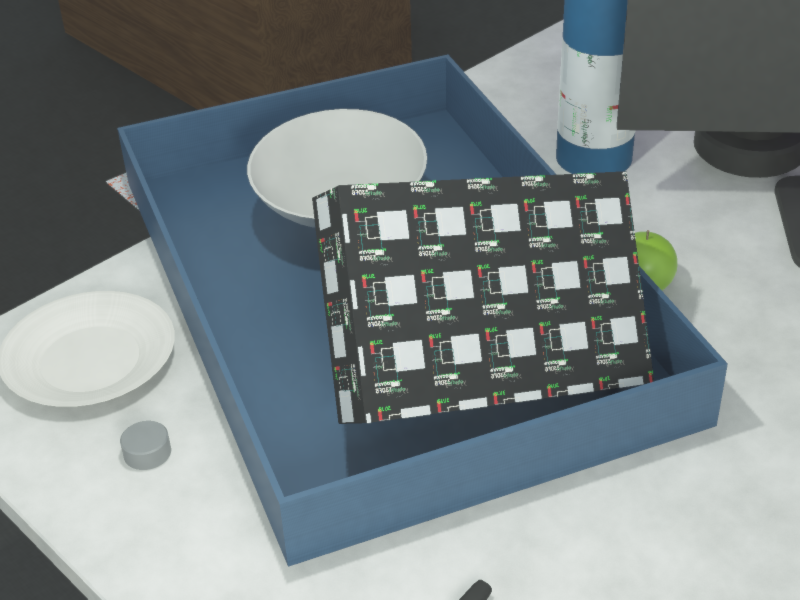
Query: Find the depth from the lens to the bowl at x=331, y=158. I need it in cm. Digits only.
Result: 136.4
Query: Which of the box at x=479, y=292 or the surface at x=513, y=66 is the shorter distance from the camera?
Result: box at x=479, y=292
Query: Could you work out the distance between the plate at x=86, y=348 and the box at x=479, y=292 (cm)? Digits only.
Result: 41.6
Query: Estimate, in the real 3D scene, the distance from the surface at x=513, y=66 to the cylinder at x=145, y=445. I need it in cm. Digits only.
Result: 78.2
